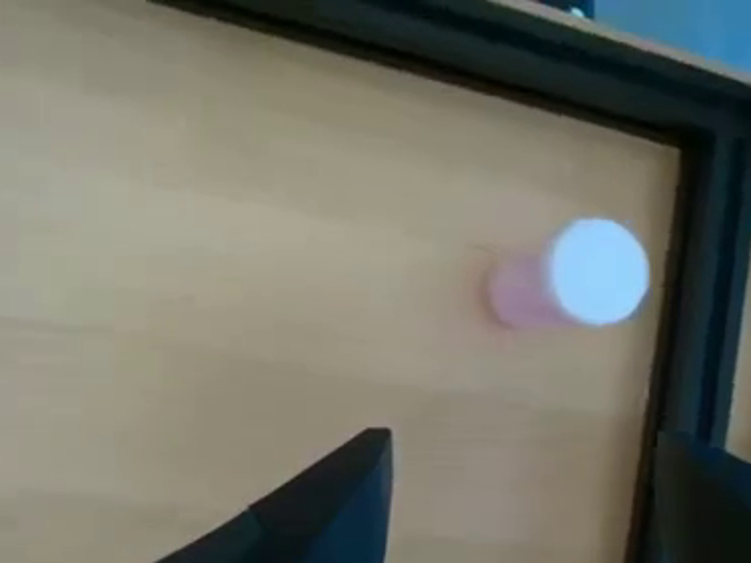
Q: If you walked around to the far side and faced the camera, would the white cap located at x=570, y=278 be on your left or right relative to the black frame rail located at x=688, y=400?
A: Right.
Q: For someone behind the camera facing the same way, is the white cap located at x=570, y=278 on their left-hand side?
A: No.
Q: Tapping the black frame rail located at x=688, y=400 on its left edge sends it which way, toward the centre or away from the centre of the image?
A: Away from the centre.
